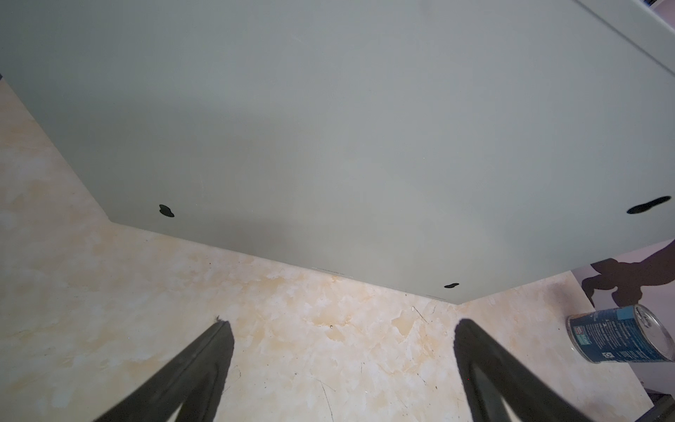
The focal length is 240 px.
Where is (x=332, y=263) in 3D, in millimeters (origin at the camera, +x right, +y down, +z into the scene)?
(-12, 81, 323)

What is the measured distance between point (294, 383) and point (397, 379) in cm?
14.2

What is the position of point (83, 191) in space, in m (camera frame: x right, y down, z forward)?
(-0.322, -0.010, 0.293)

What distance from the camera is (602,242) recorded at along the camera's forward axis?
0.229 meters

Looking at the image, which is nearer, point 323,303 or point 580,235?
point 580,235

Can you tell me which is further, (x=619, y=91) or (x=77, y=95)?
(x=77, y=95)

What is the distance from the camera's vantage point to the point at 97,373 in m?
0.224

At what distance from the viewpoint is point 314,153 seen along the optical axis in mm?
171

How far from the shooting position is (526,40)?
0.108 metres

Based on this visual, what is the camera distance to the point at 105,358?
0.756ft

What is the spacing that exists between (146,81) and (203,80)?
3.6 centimetres

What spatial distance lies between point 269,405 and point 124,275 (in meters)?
0.212

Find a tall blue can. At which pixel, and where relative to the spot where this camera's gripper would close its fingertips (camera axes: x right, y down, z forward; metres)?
(621,334), offset (0.500, 0.174, 0.327)

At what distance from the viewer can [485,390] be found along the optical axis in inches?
3.14

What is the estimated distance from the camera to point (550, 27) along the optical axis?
0.103 metres

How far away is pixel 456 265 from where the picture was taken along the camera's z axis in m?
0.294

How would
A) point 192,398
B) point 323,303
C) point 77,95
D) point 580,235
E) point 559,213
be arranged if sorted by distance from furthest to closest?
point 323,303
point 580,235
point 559,213
point 77,95
point 192,398

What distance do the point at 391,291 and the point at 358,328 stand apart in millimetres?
82
